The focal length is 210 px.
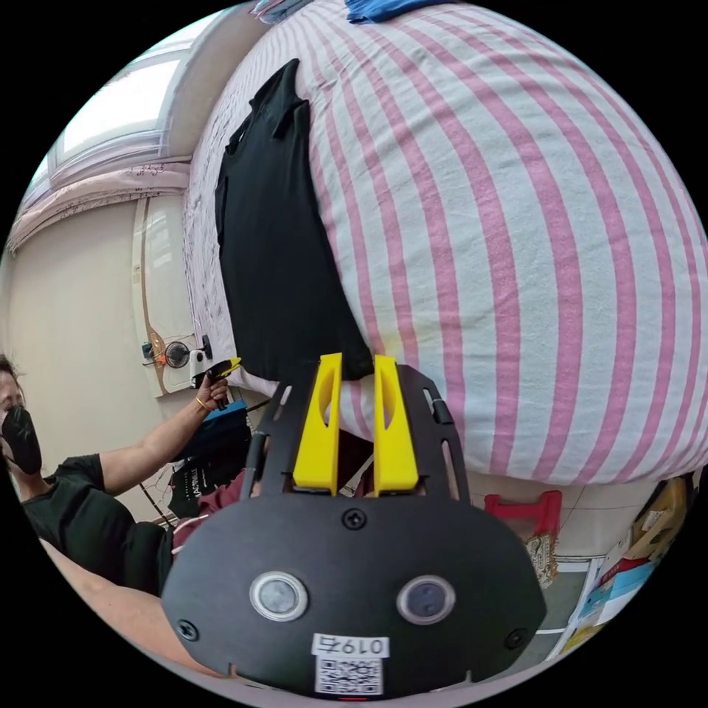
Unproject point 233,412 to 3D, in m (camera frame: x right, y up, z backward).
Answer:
(-0.761, -0.326, -1.115)

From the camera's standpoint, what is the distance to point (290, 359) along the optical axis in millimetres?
345

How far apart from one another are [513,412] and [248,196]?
0.611 meters

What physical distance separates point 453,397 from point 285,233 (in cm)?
32.0

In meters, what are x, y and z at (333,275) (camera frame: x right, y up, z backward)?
(-0.027, 0.096, -0.225)

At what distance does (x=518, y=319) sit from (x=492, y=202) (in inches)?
3.22

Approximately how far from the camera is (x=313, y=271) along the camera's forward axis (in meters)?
0.246

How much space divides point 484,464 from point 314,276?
28.1 cm

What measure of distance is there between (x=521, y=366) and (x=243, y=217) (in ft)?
1.981

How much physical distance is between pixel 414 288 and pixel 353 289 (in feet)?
0.243

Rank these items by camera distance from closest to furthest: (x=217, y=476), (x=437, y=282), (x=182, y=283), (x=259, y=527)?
(x=259, y=527) → (x=437, y=282) → (x=217, y=476) → (x=182, y=283)

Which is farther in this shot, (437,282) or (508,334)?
(437,282)

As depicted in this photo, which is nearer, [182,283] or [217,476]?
[217,476]

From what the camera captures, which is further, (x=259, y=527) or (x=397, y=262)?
(x=397, y=262)

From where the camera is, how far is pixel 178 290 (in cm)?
162.5

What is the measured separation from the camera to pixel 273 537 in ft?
0.125

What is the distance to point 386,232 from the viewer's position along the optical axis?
16.6cm

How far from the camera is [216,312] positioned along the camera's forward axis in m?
0.935

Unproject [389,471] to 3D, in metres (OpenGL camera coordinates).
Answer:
(0.011, -0.037, -0.063)

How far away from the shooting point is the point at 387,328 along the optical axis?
196mm

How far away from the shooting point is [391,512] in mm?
46

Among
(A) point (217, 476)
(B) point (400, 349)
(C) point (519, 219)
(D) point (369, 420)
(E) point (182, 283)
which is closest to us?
(C) point (519, 219)

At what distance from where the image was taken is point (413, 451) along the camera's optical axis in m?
0.069
